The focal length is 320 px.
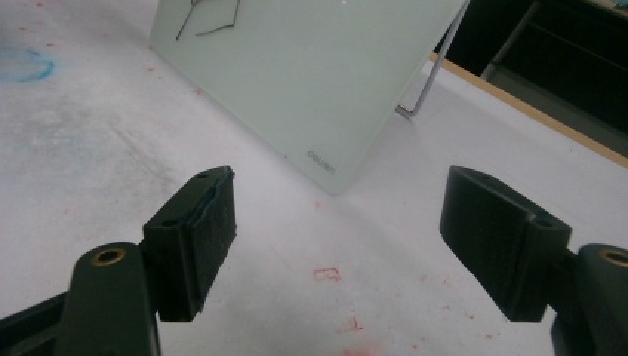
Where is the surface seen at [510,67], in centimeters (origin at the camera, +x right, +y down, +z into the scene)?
(92.1, -51.5, 149.6)

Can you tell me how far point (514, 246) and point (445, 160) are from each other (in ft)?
0.686

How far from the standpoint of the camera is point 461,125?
1.052 ft

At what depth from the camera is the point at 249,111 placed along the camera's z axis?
230 mm

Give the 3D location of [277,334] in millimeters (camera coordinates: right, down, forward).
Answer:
(-16, 69, 140)

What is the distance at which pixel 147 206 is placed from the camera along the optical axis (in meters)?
0.167

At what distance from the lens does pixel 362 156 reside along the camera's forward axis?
193 mm

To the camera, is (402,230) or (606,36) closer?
(402,230)

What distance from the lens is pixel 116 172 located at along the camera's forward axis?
0.177m

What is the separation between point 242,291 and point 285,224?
4.6cm

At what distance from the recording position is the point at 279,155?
0.221 meters

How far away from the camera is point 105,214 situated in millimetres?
158

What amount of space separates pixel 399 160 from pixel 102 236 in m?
0.200

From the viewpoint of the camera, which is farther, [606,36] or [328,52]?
[606,36]

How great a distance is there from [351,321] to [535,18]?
1.700 metres

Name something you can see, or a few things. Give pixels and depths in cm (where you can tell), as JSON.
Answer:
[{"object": "board", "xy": [311, 73], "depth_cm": 20.1}, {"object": "wire stand", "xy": [428, 83]}]

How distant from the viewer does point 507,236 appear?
0.248 feet
